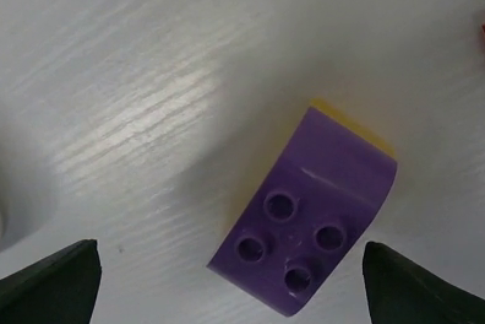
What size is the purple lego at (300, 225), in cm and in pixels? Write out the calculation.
True size ≈ 5.6 cm
Opposite edges: (255, 296), (358, 137)
Apparent size = √((358 − 255)² + (296 − 137)²) = 189 px
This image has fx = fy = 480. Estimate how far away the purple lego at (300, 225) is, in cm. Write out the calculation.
Distance from the camera = focal length × true size / apparent size = 480 × 5.6 / 189 = 14.2 cm
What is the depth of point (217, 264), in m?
0.146
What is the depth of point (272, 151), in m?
0.169
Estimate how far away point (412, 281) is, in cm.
10.9
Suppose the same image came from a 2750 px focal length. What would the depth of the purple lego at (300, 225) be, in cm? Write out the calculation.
Distance from the camera = focal length × true size / apparent size = 2750 × 5.6 / 189 = 81.5 cm
